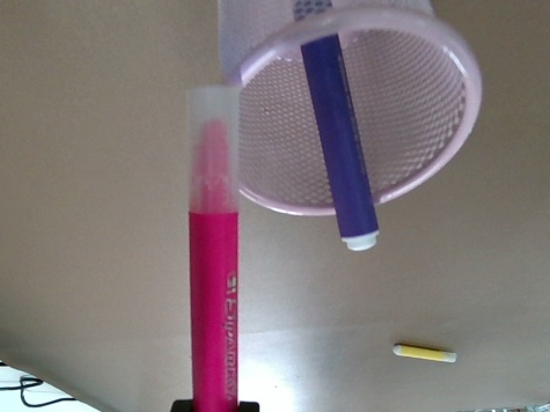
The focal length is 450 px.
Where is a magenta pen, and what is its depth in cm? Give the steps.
Pixel: (211, 299)
Opposite edges: (191, 292), (237, 292)
Span in pixels = 237 - 191 = 46 px
Real span ≈ 1.4 cm
Depth = focal length * real span / span in pixels = 450 * 1.4 / 46 = 13.7 cm
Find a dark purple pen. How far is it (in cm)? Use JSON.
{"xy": [338, 131], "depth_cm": 16.0}
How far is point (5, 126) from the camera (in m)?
0.262
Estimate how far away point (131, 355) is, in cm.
65.4
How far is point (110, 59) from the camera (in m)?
0.227
